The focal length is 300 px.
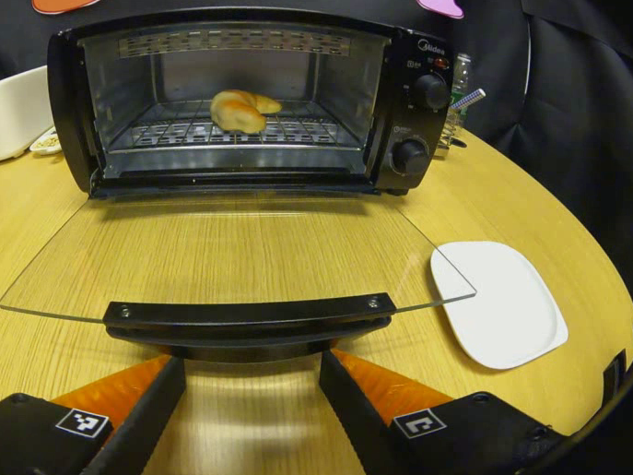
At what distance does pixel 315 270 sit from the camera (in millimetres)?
207

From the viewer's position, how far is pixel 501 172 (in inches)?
16.79

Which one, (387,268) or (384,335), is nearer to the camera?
(384,335)

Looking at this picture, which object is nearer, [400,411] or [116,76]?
[400,411]

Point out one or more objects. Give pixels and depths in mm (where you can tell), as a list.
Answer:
- small dish [47,140]: 283 mm
- bottle [460,76]: 451 mm
- dark handle [248,320]: 116 mm
- electric oven [401,112]: 217 mm
- white toaster [4,123]
- white plate [501,302]: 200 mm

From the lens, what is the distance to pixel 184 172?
229 millimetres

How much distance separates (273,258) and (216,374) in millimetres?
101

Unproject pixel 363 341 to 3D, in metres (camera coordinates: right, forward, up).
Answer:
(0.031, 0.170, -0.072)

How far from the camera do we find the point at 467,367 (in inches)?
6.33

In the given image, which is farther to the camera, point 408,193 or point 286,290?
point 408,193

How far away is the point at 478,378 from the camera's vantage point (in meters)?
0.154

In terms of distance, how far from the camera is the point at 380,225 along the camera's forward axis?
10.18 inches

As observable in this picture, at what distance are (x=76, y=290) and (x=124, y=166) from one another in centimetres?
14.1

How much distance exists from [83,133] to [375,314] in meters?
0.264

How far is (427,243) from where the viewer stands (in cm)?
25.0

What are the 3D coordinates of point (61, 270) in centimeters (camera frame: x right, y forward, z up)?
(-19.1, 16.0, -3.1)

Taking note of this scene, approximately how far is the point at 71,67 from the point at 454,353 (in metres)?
0.363

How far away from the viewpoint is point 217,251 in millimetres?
206
